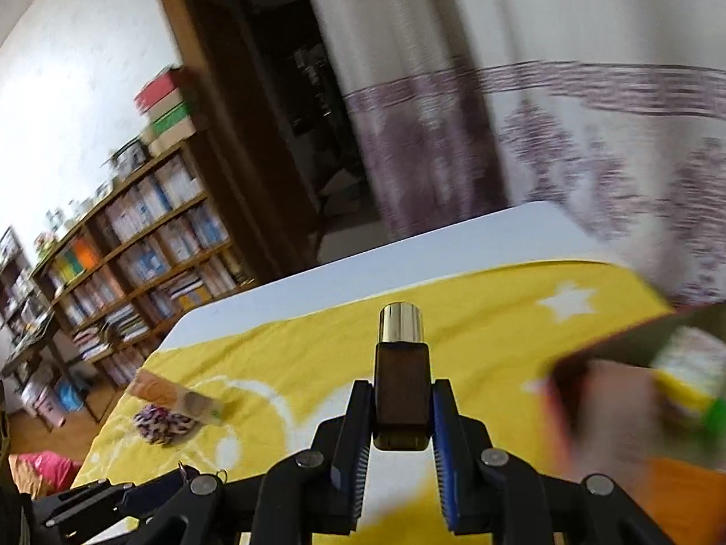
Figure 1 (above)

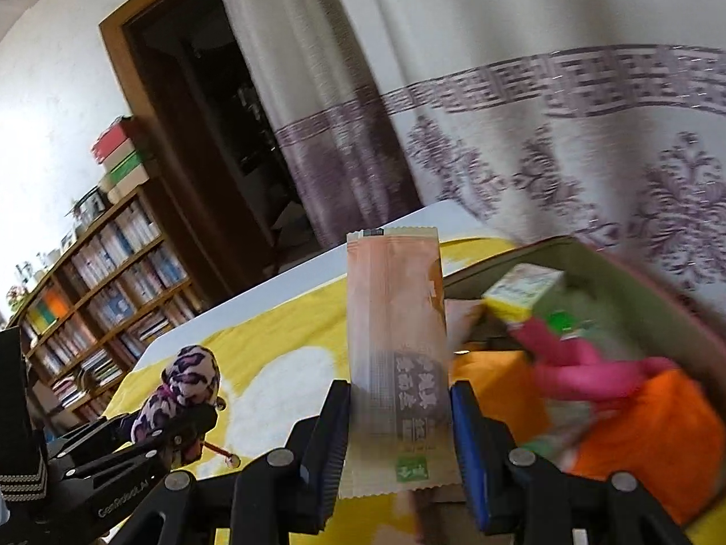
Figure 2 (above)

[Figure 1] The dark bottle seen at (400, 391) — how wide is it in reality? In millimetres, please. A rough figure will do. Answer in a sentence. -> I'd estimate 19mm.
